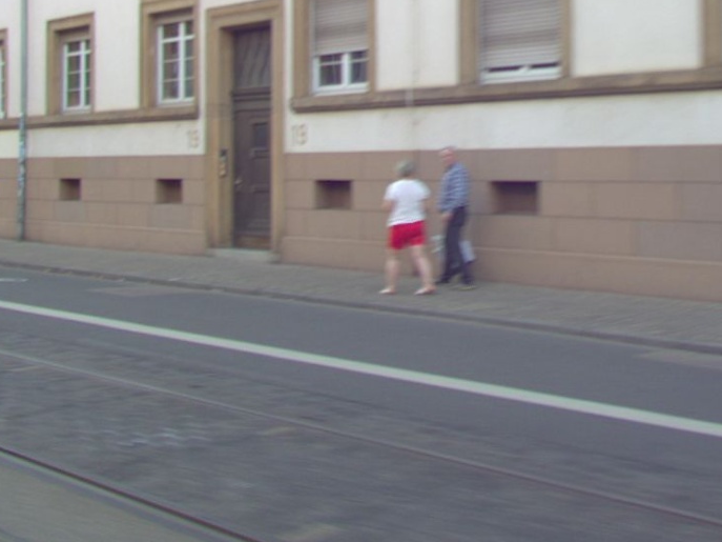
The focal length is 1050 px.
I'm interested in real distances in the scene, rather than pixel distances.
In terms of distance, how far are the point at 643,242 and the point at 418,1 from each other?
14.9 feet

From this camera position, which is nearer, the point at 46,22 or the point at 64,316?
the point at 64,316

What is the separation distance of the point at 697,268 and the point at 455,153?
3226 mm

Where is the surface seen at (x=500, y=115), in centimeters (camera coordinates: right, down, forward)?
(175, -187, 1280)

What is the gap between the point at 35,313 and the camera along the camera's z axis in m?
11.8

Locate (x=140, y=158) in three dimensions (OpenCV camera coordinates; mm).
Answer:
(-3810, -1949, 18798)

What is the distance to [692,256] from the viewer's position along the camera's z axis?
11.1 m

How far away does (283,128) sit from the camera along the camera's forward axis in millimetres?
15904

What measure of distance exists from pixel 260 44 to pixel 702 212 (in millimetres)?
8769

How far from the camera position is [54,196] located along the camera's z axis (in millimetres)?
21026

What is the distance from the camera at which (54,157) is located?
2103 cm

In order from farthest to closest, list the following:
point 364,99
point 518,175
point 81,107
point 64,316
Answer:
point 81,107 → point 364,99 → point 518,175 → point 64,316

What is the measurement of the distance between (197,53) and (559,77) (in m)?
7.16

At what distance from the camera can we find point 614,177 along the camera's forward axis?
11678 mm

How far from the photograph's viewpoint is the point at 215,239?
681 inches

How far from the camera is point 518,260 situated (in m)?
12.8

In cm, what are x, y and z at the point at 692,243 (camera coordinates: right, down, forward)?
(357, -27, 1103)

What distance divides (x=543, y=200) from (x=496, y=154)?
816 millimetres

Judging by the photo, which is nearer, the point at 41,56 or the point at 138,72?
the point at 138,72

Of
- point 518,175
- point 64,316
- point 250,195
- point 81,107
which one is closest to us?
point 64,316

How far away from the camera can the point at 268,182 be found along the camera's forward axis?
55.0 ft

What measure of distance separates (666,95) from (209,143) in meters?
8.44

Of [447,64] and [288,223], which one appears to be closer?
[447,64]
